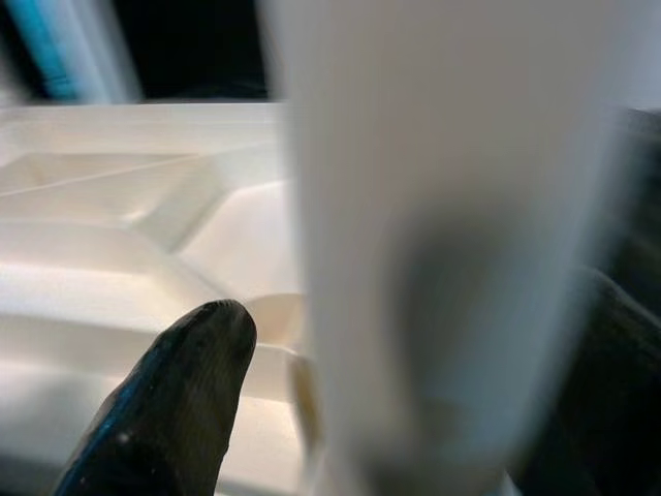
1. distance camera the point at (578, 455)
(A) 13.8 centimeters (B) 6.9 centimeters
B
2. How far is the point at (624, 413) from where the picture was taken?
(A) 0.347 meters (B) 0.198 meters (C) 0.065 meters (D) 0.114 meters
C
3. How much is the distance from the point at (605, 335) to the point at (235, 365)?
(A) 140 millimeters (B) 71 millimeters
B
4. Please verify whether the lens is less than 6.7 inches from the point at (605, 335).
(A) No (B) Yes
B
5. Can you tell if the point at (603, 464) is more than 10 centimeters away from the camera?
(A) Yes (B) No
B
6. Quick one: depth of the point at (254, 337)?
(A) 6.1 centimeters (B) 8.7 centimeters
B
